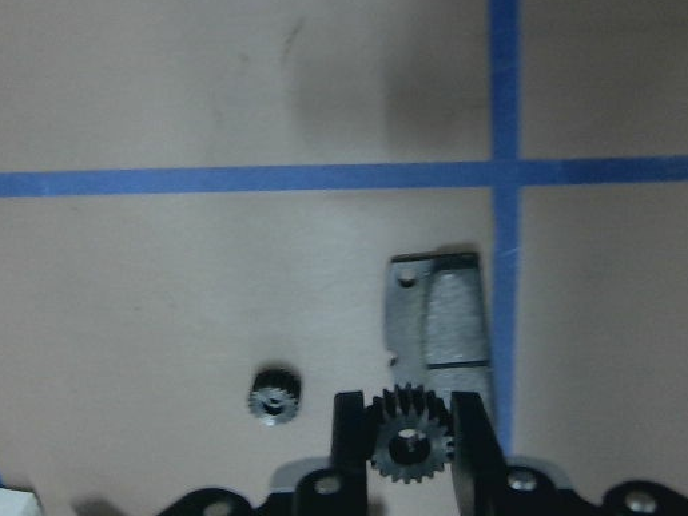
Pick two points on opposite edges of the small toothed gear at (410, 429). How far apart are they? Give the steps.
Actual size ≈ 2.2 cm
Edges: (407, 385), (414, 478)
Size in the image = √((414 − 407)² + (478 − 385)²) = 93 px
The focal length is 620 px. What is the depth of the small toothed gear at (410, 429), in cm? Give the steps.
Distance from the camera = focal length × actual size / size in the image = 620 × 2.2 / 93 = 14.7 cm
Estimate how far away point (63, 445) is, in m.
0.290
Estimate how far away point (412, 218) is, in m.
0.232
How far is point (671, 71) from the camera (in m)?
0.205
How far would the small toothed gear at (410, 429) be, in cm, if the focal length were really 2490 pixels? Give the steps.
Distance from the camera = focal length × actual size / size in the image = 2490 × 2.2 / 93 = 58.9 cm
